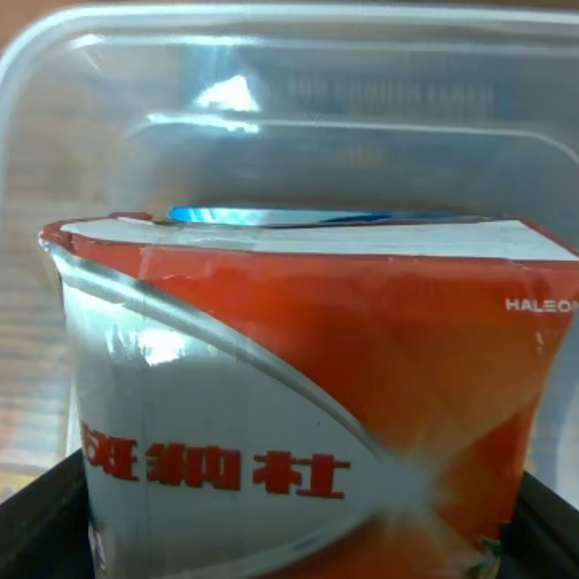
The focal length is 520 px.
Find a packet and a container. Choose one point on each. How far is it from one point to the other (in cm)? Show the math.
Packet: pixel (314, 361), depth ≈ 6.1 cm
Container: pixel (557, 119), depth ≈ 18.6 cm
Gap in the image plane ≈ 11.6 cm
Depth gap = 18.6 - 6.1 = 12.5 cm
Distance = √(gap in the image plane² + depth gap²) = √(11.6² + 12.5²) = 17.1 cm
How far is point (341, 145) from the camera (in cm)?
18.8
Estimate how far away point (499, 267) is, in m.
0.061
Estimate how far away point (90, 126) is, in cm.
19.4
